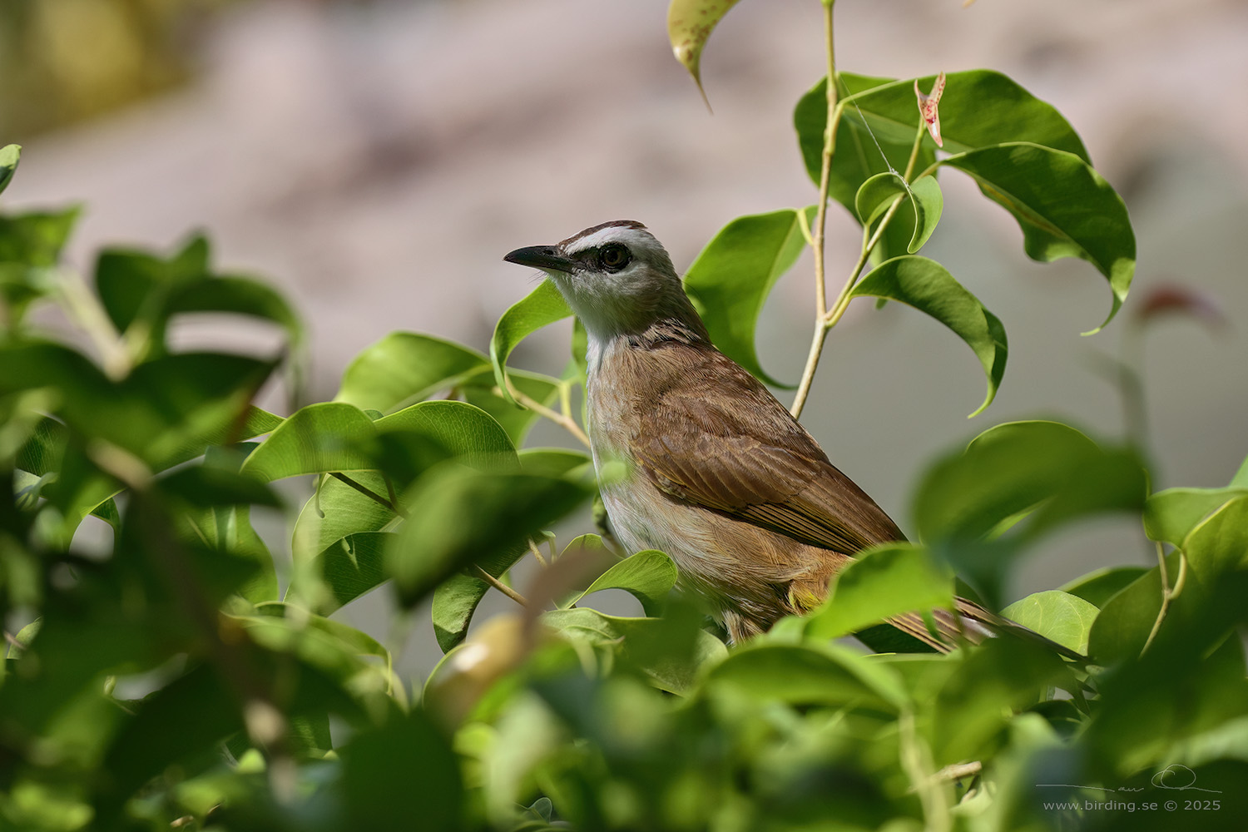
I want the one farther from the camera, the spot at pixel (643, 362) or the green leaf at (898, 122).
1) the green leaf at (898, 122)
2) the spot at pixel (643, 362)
2
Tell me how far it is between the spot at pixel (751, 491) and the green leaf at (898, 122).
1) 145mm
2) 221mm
1
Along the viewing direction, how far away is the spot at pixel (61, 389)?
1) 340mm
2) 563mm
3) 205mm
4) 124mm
3
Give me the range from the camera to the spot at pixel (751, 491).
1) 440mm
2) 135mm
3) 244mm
1
